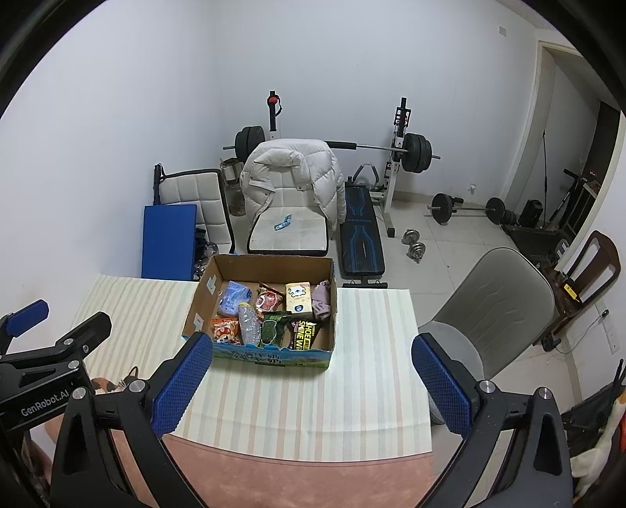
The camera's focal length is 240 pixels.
Estimate the distance between the camera and the open cardboard box seen at (270, 358). Report lengths in inches. -> 19.1 inches.
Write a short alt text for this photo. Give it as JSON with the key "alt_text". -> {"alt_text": "A robot gripper's view of a striped tablecloth with an open box of packaged items, with chairs and weightlifting equipment behind it in a white-walled room."}
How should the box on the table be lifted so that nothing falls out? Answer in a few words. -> Keep it level and support both sides.
Could you work out the distance between the open cardboard box seen at (270, 358) and the grey chair seen at (497, 313) (inches)? -> 31.1 inches.
Compare the depth of pixel (460, 107) and the grey chair seen at (497, 313); which is closer to the camera? -> The grey chair seen at (497, 313).
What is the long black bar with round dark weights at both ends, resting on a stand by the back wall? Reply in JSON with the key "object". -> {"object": "barbell"}
